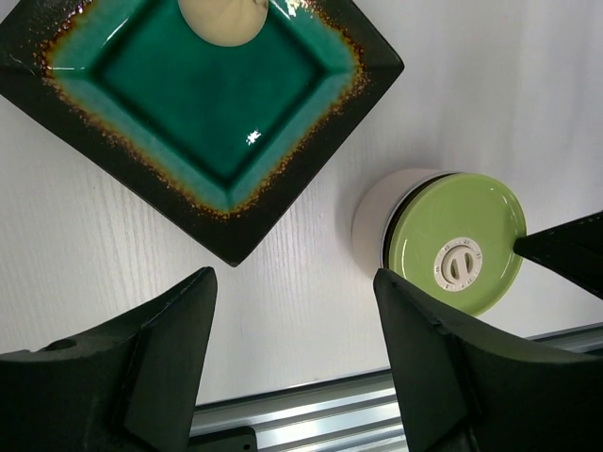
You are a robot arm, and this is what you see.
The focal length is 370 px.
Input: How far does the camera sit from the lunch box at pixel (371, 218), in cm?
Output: 29.8 cm, roughly.
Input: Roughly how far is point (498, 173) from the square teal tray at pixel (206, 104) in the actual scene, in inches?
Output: Around 11.0 in.
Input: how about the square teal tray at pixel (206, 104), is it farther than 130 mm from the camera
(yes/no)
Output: Yes.
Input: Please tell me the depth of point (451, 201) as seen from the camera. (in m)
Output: Close to 0.268 m.
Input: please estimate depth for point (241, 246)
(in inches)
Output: Point (241, 246) sits about 11.1 in away.
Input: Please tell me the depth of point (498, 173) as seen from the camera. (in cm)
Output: Approximately 35.8 cm.
